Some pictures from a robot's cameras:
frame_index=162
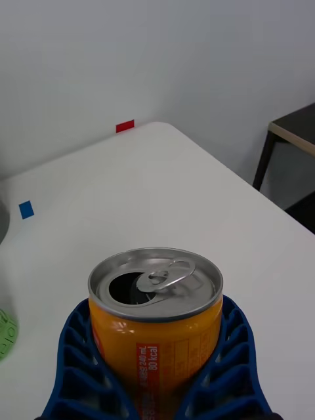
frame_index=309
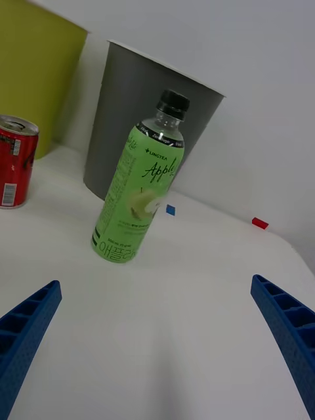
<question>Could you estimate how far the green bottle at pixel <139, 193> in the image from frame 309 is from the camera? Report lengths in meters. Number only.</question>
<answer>0.275</answer>
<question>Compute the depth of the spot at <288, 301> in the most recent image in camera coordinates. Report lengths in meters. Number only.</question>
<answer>0.123</answer>
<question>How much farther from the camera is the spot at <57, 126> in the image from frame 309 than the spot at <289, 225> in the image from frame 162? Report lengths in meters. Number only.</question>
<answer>0.185</answer>
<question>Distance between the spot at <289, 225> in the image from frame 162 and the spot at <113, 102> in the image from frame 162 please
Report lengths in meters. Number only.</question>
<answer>0.380</answer>
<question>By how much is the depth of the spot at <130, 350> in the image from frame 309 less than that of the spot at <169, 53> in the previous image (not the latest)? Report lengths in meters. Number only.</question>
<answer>0.254</answer>
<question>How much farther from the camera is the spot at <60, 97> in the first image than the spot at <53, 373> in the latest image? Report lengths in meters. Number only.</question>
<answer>0.240</answer>
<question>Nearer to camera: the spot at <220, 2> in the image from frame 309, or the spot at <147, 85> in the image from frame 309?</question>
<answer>spot at <147, 85> in the image from frame 309</answer>
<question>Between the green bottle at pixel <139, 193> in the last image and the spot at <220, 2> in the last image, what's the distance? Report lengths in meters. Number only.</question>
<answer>0.392</answer>
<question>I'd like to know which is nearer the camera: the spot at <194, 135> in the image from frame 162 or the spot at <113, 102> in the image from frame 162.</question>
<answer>spot at <113, 102> in the image from frame 162</answer>
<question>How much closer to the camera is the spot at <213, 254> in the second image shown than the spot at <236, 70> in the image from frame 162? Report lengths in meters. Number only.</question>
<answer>0.161</answer>
